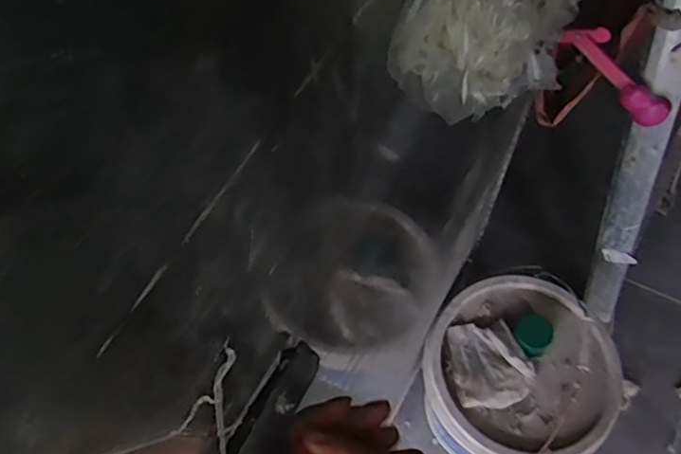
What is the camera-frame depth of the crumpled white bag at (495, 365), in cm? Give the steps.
Edge pixels: (447, 365), (534, 365)
Physical size across the view ~ 16.7 cm
Size in the image = 534 - 447 = 87 px
Focal length ~ 580 px
Distance = focal length * physical size / size in the image = 580 * 16.7 / 87 = 111.3 cm
